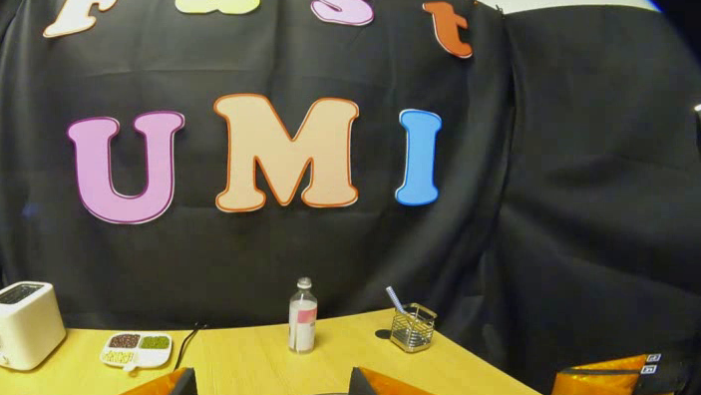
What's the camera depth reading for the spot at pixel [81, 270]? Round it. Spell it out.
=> Fifty-five centimetres.
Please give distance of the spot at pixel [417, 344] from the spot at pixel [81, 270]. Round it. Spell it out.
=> Eighty-four centimetres.
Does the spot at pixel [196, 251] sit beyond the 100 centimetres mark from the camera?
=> No.
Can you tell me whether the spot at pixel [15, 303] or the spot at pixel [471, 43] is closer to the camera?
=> The spot at pixel [15, 303].
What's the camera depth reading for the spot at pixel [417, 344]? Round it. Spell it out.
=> Sixty-four centimetres.
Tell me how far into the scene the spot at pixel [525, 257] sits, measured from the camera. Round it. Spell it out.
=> Eighty-seven centimetres.
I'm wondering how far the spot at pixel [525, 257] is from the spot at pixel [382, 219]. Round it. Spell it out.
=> Forty-nine centimetres.
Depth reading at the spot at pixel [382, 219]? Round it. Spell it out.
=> Eighty-three centimetres.
